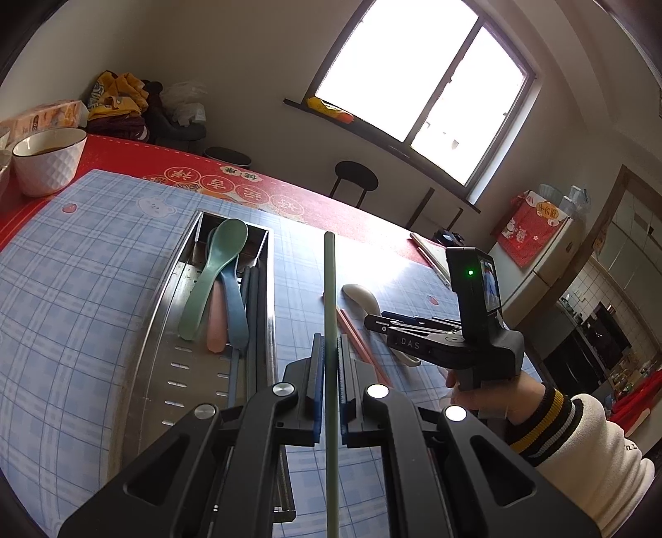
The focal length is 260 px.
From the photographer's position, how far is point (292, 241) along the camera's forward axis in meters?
0.39

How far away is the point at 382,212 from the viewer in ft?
5.08

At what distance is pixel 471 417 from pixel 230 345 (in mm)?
187

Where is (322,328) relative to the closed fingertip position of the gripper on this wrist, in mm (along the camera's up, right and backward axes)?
(-22, -7, -138)

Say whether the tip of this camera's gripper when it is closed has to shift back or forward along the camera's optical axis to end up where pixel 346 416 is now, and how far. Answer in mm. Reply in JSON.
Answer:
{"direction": "back", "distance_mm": 59}

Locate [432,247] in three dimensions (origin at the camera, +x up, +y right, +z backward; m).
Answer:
(0.084, 0.316, -0.727)

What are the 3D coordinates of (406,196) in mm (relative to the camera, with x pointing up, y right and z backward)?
(496, 492, -1508)

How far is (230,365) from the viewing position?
18.5cm

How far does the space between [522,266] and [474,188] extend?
27.98 inches

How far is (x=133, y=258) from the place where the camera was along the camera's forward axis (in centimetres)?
20.9

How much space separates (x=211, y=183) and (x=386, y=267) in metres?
0.36

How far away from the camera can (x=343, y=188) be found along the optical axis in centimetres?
135.9

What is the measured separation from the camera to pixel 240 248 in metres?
0.26

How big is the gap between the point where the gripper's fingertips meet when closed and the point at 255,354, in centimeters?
9.0

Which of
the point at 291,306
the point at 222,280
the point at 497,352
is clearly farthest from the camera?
the point at 291,306

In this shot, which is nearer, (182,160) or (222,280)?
(222,280)

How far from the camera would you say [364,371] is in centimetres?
9.4

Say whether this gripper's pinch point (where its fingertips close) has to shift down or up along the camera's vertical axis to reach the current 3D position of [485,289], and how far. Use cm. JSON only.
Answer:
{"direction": "up", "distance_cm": 2.3}

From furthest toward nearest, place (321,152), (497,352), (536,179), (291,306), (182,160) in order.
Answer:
(536,179) > (321,152) > (182,160) > (291,306) > (497,352)

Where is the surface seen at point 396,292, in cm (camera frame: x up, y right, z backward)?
(-2.8, 11.3, -41.3)

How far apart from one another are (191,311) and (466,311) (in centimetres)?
22.6

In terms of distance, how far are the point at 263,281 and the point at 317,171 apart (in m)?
1.19

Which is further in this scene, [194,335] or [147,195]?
[147,195]

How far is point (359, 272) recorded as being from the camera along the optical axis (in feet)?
1.33

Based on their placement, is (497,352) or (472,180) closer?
(497,352)

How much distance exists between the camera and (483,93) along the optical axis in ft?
4.04

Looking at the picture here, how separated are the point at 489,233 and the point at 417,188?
89.5cm
